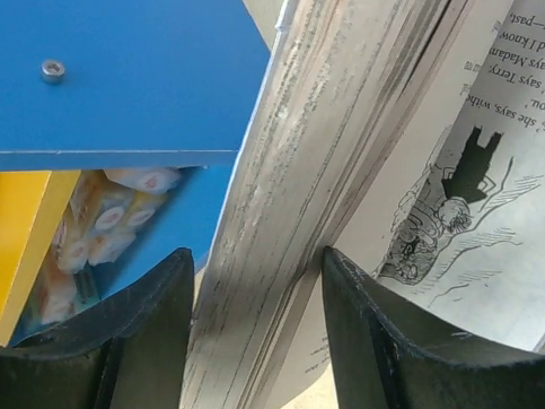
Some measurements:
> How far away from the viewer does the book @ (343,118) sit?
0.118 m.
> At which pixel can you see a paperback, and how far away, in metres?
(343,95), 0.114 m
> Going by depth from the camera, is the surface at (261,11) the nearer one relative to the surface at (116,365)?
No.
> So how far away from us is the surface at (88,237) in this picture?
0.378 m.
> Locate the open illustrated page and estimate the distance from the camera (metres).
(478,185), 0.185 m
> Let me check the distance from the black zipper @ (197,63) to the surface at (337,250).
Not found.
